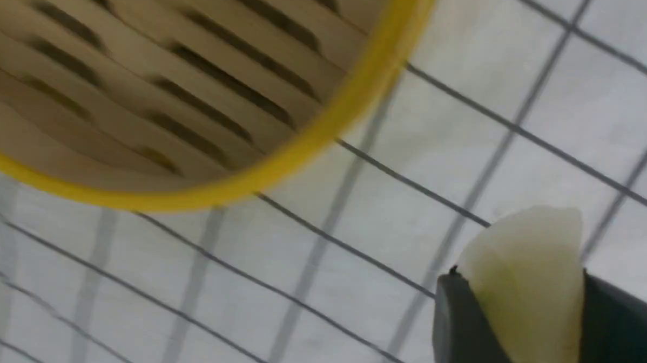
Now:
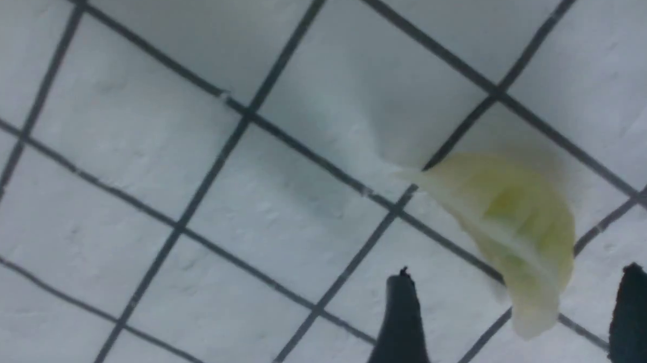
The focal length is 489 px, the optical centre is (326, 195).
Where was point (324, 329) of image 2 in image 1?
out of view
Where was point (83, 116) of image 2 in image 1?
[297, 353]
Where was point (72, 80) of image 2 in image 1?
[293, 334]
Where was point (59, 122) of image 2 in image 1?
[284, 356]
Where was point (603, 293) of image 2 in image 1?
out of view
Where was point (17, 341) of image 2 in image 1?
out of view
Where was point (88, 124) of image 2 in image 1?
[299, 357]
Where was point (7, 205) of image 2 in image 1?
out of view
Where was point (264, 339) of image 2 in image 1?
out of view
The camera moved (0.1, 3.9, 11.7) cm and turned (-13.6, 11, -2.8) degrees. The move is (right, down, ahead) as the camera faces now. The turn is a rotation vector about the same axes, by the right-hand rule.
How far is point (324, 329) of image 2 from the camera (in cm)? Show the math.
Same point in image 1: out of view, so can't triangulate
Depth by eye: about 15.6 cm
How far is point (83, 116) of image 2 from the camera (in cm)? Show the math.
Same point in image 1: (297, 353)
Lens distortion: small
Corrected for the turn = (297, 353) rotated by (13.6, -11, 2.8) degrees = (199, 231)
Shift in x = 199 - 83 = 116 px
Pixels from centre = 199 - 326 = -127 px
Depth = (focal length * move right - pixels from centre * move ahead) / shift = (489 * 0.1 - (-127) * 11.7) / 116 = (48.9 - (-1485.9)) / 116 = 1534.8 / 116 = 13.2 cm
